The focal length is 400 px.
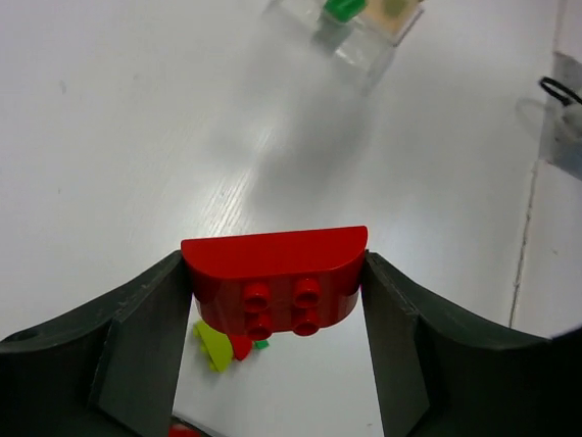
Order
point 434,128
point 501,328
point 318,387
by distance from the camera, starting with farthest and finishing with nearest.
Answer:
point 434,128 > point 318,387 > point 501,328

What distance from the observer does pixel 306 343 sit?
15.40 inches

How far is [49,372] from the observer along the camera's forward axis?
6.3cm

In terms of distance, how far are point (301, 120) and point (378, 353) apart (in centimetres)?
37.1

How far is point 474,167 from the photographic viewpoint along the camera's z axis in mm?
504

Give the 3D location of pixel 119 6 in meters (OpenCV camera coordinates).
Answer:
(-0.189, -0.235, 0.436)

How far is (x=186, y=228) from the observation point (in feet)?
1.282

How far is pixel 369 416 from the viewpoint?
1.273 ft

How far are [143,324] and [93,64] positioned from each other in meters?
0.399

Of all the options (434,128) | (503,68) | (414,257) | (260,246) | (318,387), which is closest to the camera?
(260,246)

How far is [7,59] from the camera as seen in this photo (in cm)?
39.0

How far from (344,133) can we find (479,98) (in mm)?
218

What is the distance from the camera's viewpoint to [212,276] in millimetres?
123

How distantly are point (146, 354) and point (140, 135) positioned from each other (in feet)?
1.130

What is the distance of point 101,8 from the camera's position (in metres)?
0.431

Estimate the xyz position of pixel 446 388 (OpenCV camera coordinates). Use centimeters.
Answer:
(2.6, 2.8, 6.6)

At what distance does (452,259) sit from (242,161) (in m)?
0.263

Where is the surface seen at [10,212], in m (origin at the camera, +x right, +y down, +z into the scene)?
(-0.249, -0.005, 0.354)

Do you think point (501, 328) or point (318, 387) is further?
point (318, 387)

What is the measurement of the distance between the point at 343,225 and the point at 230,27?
268 mm

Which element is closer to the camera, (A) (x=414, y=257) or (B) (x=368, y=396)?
(B) (x=368, y=396)

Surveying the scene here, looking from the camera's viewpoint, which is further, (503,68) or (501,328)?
(503,68)

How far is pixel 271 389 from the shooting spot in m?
0.371
